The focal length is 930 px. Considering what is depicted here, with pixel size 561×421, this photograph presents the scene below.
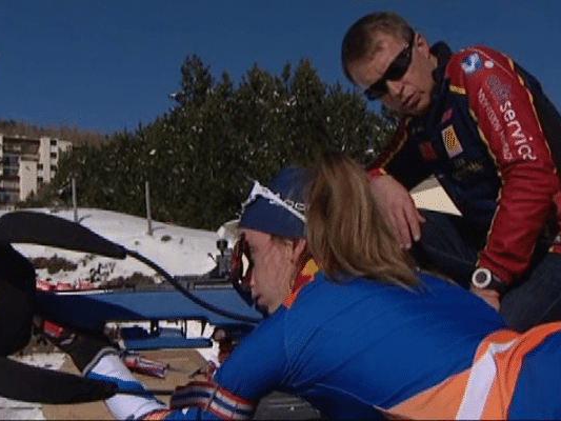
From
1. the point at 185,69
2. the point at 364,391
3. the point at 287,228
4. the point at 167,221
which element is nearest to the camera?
the point at 364,391

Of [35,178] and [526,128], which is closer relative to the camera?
[526,128]

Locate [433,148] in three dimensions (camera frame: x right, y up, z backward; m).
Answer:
(0.44, 0.18, -2.69)

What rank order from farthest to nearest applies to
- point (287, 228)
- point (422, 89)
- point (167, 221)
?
point (167, 221)
point (422, 89)
point (287, 228)

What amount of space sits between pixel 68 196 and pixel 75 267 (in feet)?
49.9

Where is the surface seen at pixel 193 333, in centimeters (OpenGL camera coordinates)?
(-45, -63, -479)

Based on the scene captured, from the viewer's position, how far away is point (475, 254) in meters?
2.71

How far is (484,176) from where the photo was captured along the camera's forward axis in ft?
8.36

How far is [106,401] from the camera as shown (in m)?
2.09

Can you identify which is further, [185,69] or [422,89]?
[185,69]

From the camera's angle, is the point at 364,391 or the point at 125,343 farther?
the point at 125,343

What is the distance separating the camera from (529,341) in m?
1.77

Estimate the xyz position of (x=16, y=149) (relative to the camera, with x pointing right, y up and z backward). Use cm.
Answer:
(-2088, 478, -7372)

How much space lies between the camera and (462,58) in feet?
8.15

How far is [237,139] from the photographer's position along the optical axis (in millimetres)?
25228

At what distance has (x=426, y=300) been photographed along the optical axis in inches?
74.1

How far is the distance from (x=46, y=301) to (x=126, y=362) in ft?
0.90

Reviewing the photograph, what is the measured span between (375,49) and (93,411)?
122 centimetres

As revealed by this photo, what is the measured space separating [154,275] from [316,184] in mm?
14186

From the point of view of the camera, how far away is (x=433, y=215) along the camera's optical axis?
282 cm

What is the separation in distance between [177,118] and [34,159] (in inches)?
1884

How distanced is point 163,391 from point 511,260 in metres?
0.92

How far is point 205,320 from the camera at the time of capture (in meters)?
3.03
